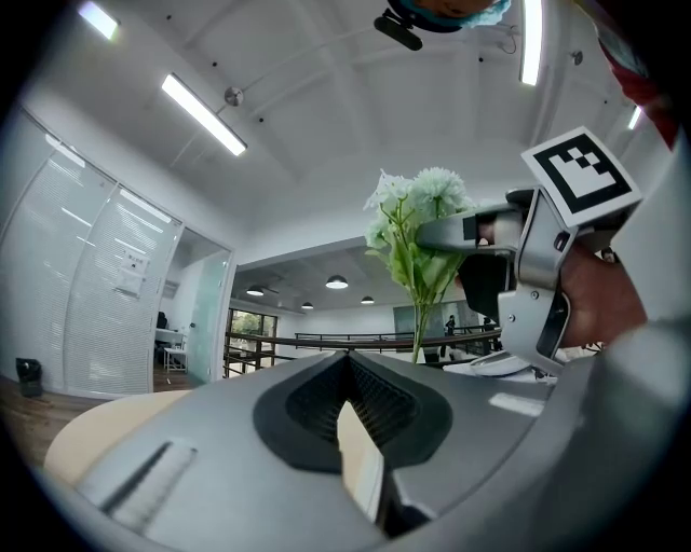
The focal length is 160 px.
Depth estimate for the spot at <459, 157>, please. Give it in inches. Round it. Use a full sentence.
Measured from the camera, the spot at <459, 157> is 69 inches away.
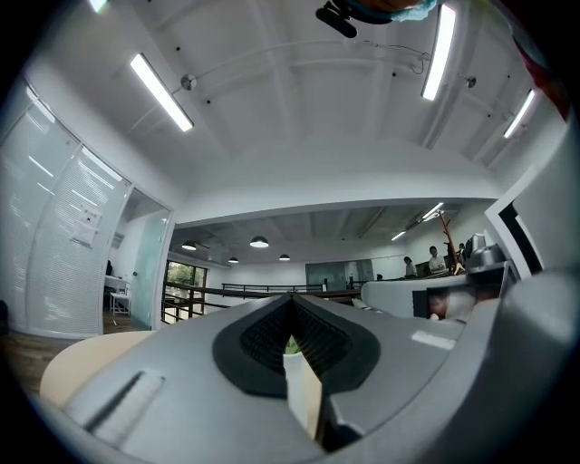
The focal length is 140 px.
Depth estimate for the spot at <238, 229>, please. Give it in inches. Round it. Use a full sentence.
Measured from the camera, the spot at <238, 229> is 236 inches away.
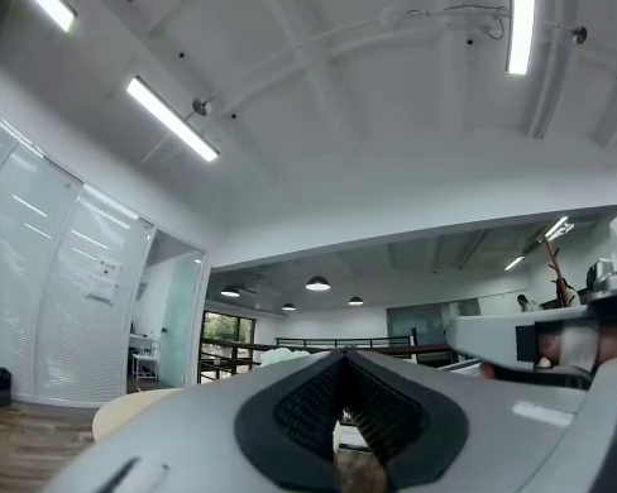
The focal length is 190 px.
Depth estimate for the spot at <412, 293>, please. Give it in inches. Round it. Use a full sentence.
Measured from the camera, the spot at <412, 293> is 247 inches away.
